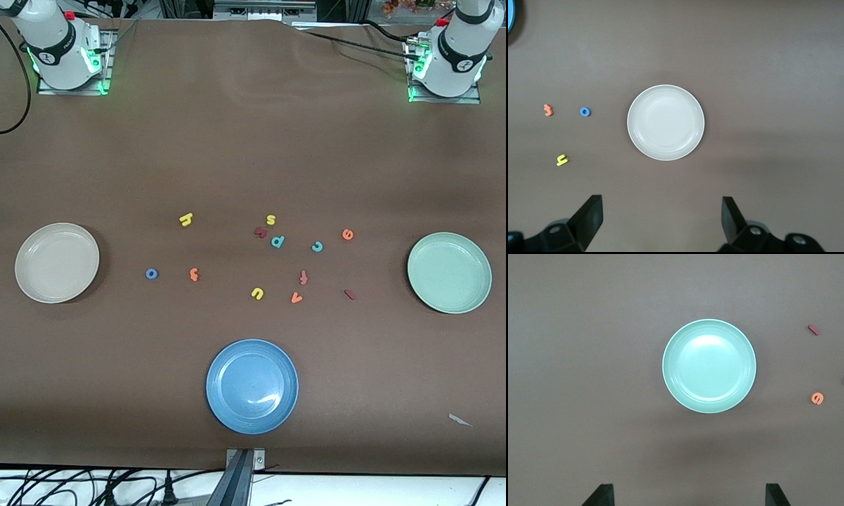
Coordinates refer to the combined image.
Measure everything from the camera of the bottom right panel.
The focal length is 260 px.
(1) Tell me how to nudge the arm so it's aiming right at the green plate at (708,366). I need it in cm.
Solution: right: 1.3 centimetres; up: 8.2 centimetres
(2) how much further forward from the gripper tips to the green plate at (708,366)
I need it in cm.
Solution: 40.2 centimetres
